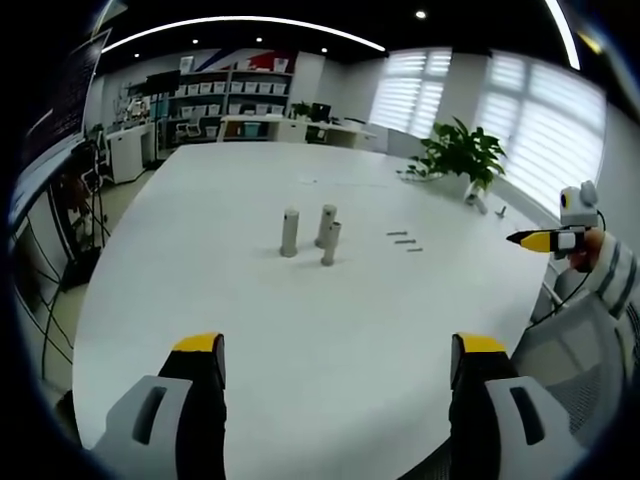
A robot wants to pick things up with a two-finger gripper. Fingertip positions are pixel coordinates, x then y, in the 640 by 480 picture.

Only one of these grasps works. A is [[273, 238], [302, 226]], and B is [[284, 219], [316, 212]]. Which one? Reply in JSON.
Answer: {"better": "A", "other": "misses"}

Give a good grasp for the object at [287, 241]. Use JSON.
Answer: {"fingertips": [[278, 236], [300, 228]]}

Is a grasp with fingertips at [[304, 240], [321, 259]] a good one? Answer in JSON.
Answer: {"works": false, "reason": "misses"}

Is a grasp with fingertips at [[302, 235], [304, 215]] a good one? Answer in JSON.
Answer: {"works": false, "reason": "misses"}

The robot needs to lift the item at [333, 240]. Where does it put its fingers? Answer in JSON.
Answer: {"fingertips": [[320, 236], [338, 253]]}

